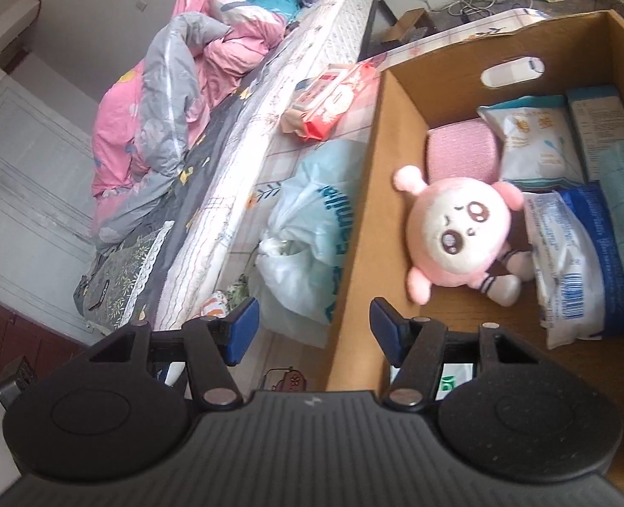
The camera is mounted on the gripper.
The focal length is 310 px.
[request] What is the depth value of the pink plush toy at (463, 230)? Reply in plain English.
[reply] That's 8.7 inches.
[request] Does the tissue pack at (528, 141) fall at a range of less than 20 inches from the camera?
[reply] yes
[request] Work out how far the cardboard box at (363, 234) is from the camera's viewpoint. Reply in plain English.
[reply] I'd say 9.0 inches.
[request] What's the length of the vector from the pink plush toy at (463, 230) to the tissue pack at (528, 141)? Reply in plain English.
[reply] Around 5.0 inches.
